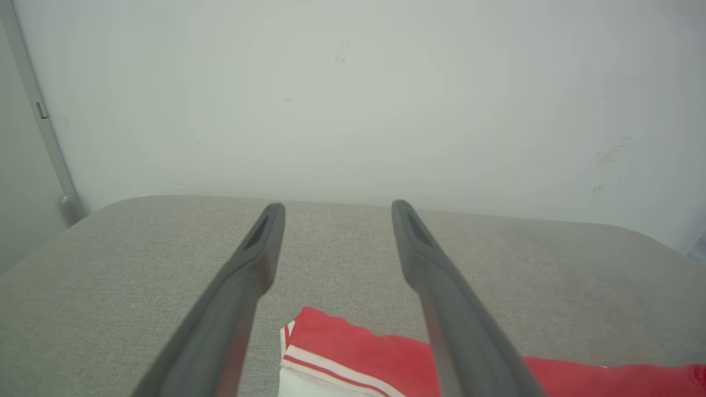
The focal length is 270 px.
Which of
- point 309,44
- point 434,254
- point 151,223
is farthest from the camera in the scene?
point 309,44

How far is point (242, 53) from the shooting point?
57.0 centimetres

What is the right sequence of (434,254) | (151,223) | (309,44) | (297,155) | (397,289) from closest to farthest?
1. (434,254)
2. (397,289)
3. (151,223)
4. (309,44)
5. (297,155)

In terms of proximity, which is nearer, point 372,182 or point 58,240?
point 58,240

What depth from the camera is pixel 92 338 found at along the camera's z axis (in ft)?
0.767

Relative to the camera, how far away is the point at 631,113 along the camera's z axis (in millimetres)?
650

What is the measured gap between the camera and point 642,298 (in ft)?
1.136

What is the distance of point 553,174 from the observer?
0.717m

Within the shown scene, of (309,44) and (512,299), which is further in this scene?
(309,44)

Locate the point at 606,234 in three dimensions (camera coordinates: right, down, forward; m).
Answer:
(0.500, 0.090, 0.512)

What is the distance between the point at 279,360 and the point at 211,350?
0.718 feet

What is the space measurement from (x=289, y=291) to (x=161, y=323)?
4.91 inches

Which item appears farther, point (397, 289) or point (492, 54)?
point (492, 54)

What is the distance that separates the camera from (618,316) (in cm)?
31.4

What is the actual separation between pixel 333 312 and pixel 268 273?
23.1 centimetres

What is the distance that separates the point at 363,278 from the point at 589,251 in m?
0.401

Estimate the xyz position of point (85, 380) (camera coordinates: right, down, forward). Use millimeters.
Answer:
(-216, 155, 203)

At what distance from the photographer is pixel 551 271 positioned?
381 millimetres

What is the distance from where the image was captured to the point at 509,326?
289 millimetres

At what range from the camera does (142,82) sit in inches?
23.13

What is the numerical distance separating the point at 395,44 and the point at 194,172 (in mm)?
571

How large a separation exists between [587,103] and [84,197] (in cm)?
132.7

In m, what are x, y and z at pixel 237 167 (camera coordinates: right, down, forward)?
(-0.287, -0.053, 0.682)
